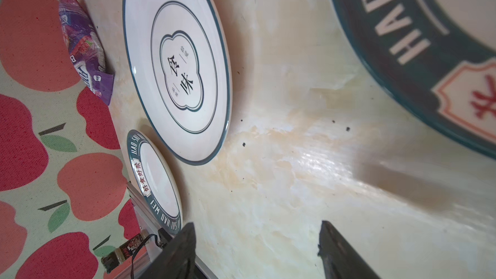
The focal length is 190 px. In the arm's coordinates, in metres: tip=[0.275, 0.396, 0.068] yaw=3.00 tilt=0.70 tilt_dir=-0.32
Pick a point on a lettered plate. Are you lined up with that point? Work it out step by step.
Lettered plate: pixel (431, 22)
Where the gripper would land if lowered straight down: (303, 183)
Gap right in the image ≈ 0.046 m
Gap up in the image ≈ 0.090 m
Image right, in the arm's axes = (cos(yaw), sin(yaw)) = (cos(3.00), sin(3.00)) = (-0.990, 0.141)
Image up, in the arm's axes = (-sin(yaw), cos(yaw)) = (-0.141, -0.990)
Move = gap right × image right + gap up × image up = 0.046 × (-0.990, 0.141) + 0.090 × (-0.141, -0.990) = (-0.058, -0.083) m
New position = tip + move = (0.275, 0.396) + (-0.058, -0.083) = (0.217, 0.313) m
Distance to move = √((-0.058)² + (-0.083)²) = 0.101 m
Lined up (within 0.02 m)? 0.101 ≥ 0.02, so no
